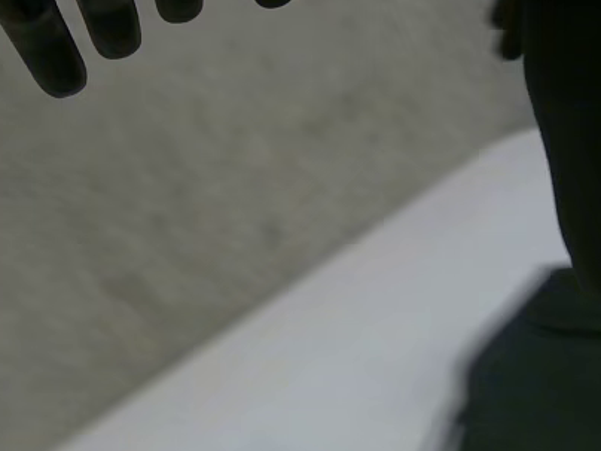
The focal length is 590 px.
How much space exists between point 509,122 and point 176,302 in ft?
1.96

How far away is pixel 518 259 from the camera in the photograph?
21.73 inches

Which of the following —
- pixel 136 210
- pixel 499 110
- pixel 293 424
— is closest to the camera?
pixel 293 424

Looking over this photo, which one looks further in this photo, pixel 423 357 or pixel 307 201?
pixel 307 201

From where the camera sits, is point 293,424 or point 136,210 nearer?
point 293,424

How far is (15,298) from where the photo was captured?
0.56 metres

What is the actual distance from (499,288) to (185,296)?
334 millimetres

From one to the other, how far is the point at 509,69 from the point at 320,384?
65.5cm

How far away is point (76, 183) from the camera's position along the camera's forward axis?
1.952ft

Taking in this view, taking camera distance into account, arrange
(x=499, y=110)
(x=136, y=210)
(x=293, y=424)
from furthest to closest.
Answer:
(x=499, y=110) > (x=136, y=210) > (x=293, y=424)

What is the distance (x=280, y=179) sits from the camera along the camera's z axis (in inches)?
28.21

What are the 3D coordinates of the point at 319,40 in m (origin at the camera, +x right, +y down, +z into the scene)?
(0.023, -0.236, 0.745)

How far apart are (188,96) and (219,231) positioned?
0.16m

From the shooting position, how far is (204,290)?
0.67 m

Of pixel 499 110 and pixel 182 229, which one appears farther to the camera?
pixel 499 110

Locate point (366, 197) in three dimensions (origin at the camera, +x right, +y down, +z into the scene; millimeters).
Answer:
(88, -38, 783)

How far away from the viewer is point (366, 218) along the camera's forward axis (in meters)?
0.78

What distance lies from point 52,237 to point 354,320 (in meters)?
0.31

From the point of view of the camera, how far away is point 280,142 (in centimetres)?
71.7

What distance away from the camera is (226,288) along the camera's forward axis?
2.231 feet

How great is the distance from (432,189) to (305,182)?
202 millimetres

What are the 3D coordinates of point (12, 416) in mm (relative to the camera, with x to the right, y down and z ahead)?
(-282, 187, 563)

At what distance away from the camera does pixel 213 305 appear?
67.1 cm
